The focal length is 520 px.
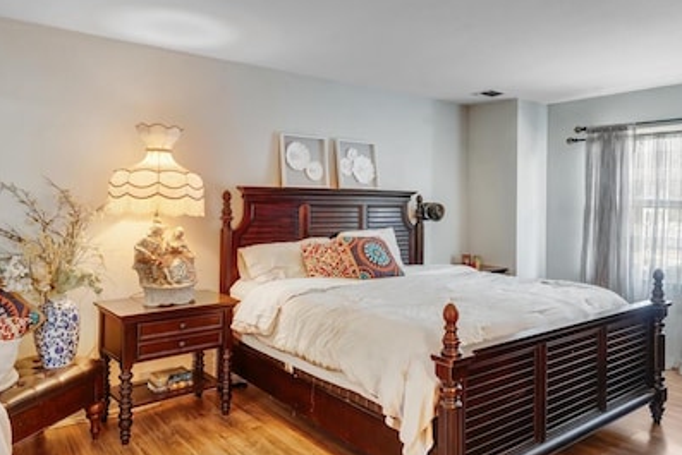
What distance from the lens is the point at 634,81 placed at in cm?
421

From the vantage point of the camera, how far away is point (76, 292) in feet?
10.9

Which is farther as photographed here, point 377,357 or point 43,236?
point 43,236

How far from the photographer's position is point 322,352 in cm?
270

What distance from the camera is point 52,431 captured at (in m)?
3.14

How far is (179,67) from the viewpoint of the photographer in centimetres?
363

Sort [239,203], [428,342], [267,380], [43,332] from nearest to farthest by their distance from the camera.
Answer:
[428,342]
[43,332]
[267,380]
[239,203]

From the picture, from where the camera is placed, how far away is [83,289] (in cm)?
335

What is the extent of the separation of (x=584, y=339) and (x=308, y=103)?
8.85 feet

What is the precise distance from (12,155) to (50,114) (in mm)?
324

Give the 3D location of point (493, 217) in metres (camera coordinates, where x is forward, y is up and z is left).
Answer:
(5.23, 0.11, -1.54)

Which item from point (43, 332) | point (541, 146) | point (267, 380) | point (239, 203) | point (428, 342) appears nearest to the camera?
point (428, 342)

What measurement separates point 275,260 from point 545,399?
1.94m

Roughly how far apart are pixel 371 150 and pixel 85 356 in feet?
8.98

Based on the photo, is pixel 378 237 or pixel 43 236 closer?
pixel 43 236

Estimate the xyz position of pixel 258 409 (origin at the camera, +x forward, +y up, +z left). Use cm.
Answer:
(354, -120, 54)

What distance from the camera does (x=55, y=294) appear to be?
2.89 m

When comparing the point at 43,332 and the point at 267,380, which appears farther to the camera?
the point at 267,380

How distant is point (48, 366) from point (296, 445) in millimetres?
1391

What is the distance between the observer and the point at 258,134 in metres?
4.02

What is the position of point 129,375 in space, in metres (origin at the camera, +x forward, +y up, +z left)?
(3.01, -0.82, 1.18)

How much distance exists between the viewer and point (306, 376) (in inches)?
115

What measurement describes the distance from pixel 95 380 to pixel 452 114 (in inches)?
157
